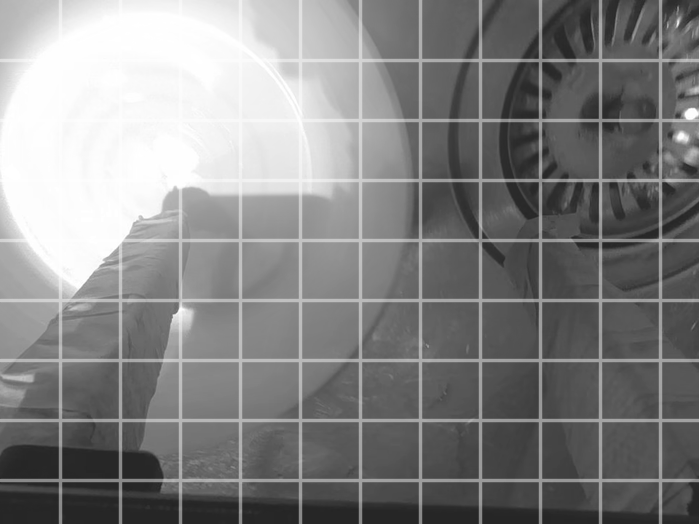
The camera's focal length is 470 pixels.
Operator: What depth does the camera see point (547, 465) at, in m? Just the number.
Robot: 0.205
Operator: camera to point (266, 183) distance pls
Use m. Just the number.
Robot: 0.151
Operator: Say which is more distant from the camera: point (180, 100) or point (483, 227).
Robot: point (483, 227)
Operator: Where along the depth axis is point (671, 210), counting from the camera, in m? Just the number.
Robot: 0.177
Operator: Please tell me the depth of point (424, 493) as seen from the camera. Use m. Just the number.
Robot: 0.201
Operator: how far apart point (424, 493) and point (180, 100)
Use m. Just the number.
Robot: 0.180
